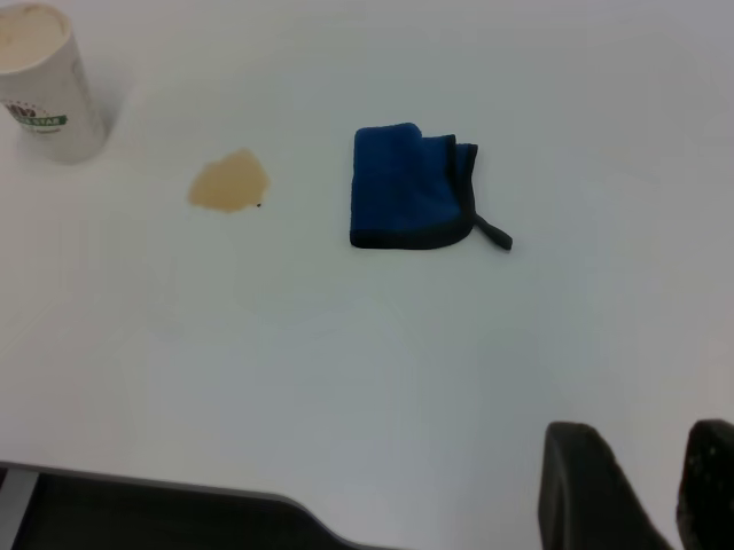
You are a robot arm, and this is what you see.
point (298, 157) vs point (116, 322) nearer ... point (116, 322)
closest between point (132, 533) and point (474, 284) ... point (132, 533)
dist point (86, 30) to point (44, 195) ... 22 cm
point (86, 30) depth estimate ... 73 cm
farther item, point (44, 195) vs point (313, 526) ... point (44, 195)
spatial distance point (298, 157) to point (132, 533) ... 34 cm
